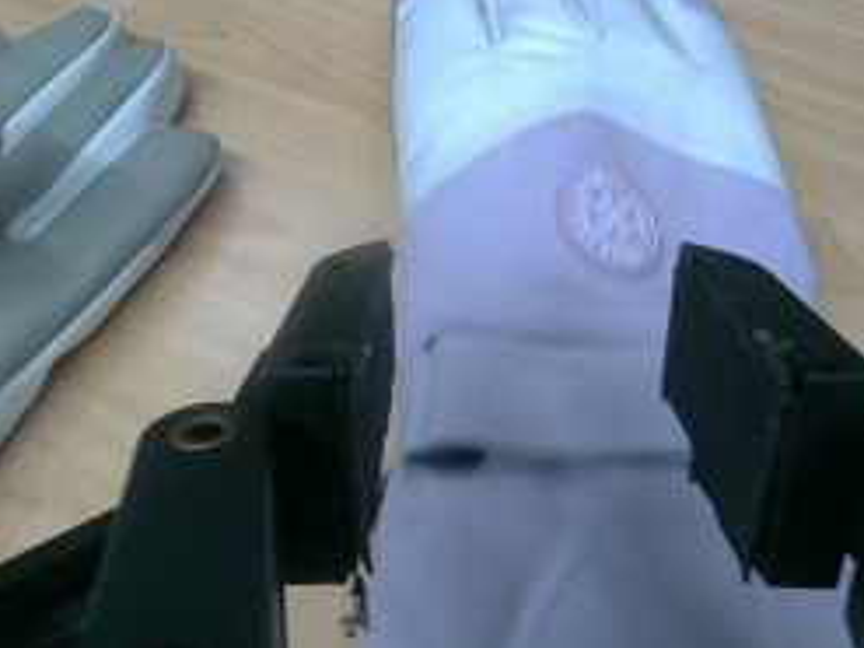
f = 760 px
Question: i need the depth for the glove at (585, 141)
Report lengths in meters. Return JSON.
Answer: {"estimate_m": 0.193}

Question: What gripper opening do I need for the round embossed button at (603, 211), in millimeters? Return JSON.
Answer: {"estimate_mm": 28}

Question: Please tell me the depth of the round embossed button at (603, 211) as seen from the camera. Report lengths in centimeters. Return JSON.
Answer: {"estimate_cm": 18.3}

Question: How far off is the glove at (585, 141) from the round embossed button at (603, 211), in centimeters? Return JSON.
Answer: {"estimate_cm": 2.1}

